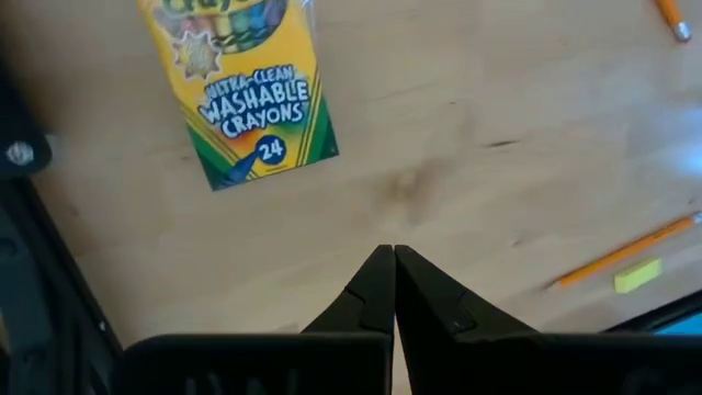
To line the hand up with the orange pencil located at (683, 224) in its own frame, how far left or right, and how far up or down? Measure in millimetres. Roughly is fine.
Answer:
312 millimetres to the right, 84 millimetres down
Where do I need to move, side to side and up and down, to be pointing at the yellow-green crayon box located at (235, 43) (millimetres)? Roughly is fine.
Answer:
65 millimetres to the left, 68 millimetres up
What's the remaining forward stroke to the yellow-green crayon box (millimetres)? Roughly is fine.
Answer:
82 millimetres
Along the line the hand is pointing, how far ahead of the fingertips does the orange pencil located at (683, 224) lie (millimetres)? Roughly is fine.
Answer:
221 millimetres
